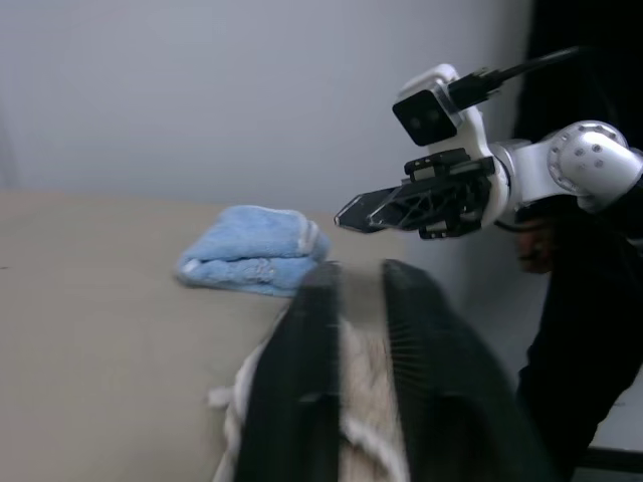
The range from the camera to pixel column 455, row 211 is 30.1 cm.
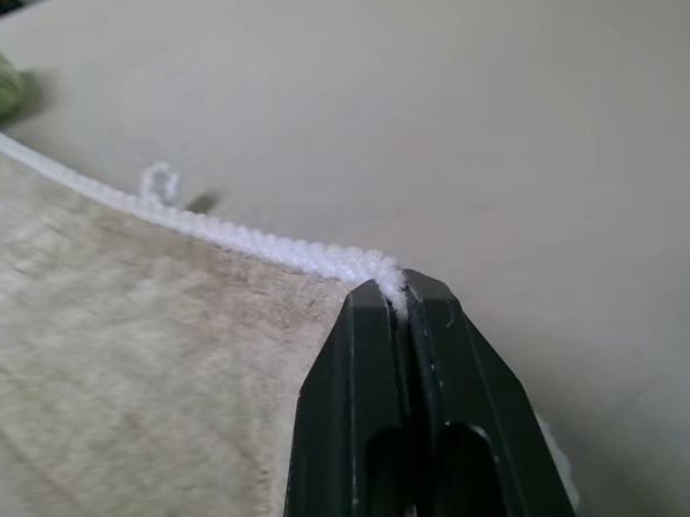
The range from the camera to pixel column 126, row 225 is 18.7 cm.
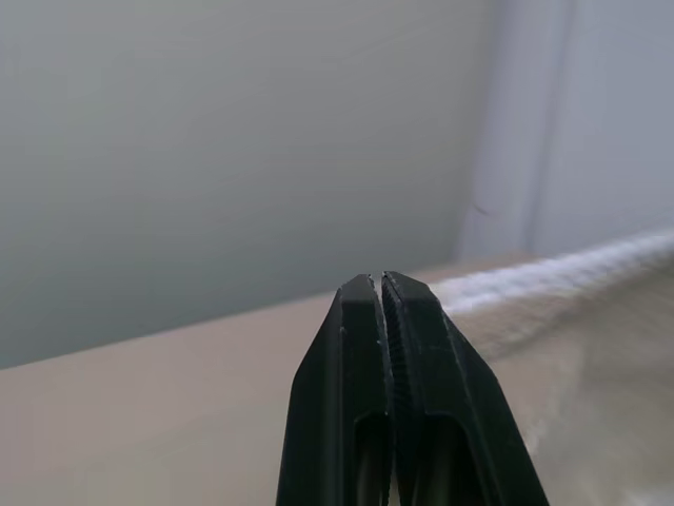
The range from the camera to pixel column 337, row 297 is 8.4 cm.
